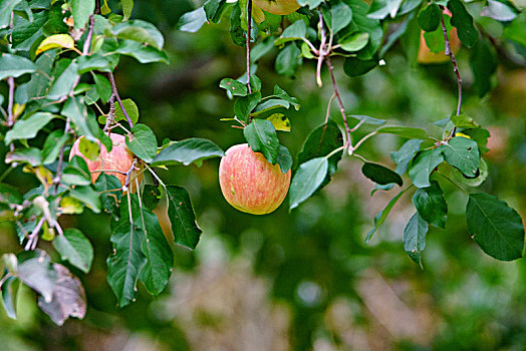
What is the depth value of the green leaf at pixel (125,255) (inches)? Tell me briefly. The depth is 32.1 inches.
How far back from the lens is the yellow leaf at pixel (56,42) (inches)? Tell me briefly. Depth: 30.9 inches.
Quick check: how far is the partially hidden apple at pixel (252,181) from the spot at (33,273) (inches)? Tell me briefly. About 12.0 inches, straight-line.
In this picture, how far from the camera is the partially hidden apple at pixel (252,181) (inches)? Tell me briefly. Around 37.1 inches.
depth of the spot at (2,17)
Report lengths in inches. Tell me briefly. Somewhere near 31.4 inches.
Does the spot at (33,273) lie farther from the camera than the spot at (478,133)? Nope
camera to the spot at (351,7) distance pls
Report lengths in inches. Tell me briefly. Somewhere near 31.9 inches.
